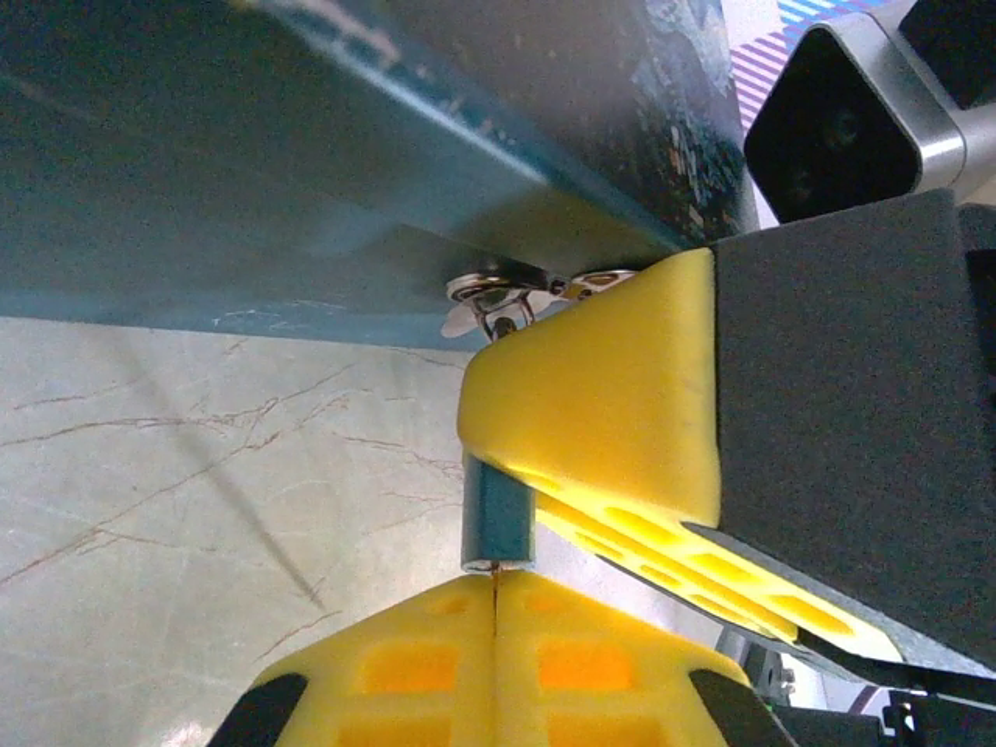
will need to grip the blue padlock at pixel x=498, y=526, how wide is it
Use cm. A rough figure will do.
1 centimetre

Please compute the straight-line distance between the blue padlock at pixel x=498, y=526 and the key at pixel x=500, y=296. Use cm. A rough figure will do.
4 centimetres

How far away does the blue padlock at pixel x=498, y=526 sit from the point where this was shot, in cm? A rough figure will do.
9 centimetres

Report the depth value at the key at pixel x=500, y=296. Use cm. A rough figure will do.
10 centimetres

